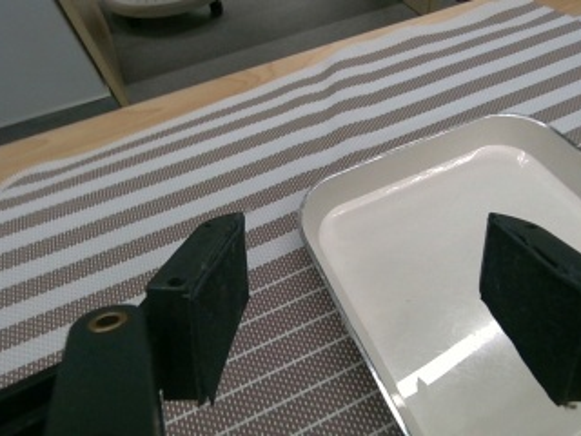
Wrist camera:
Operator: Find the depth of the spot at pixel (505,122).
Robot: 21.2 centimetres.
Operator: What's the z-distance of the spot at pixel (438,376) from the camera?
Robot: 15.0 centimetres.
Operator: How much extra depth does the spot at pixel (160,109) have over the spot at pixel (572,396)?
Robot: 23.5 centimetres.
